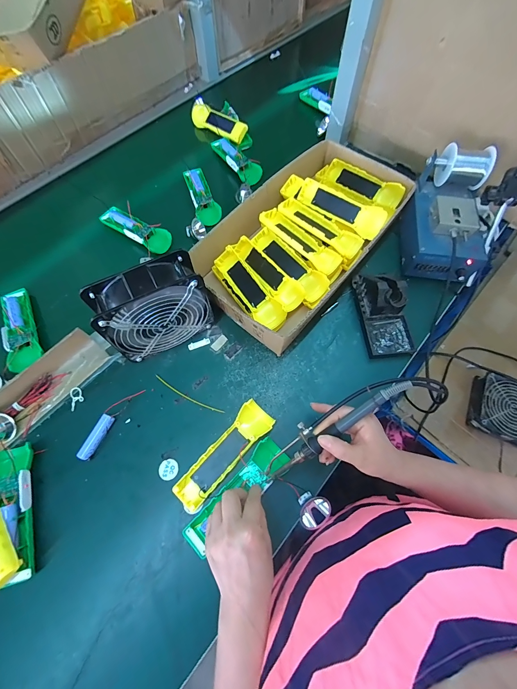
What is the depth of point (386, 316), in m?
0.454
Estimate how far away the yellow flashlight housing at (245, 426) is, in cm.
41.6
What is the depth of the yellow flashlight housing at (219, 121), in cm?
71.6
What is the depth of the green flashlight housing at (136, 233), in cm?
58.5
